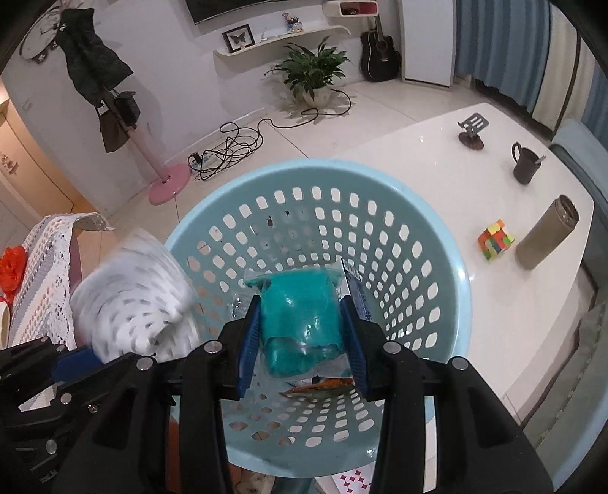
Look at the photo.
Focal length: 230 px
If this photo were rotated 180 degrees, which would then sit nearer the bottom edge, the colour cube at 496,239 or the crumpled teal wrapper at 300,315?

the colour cube

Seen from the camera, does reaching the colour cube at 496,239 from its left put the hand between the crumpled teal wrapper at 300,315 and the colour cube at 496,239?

yes

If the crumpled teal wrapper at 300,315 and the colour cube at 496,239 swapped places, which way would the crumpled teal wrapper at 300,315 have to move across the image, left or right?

right

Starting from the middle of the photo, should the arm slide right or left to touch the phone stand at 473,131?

right

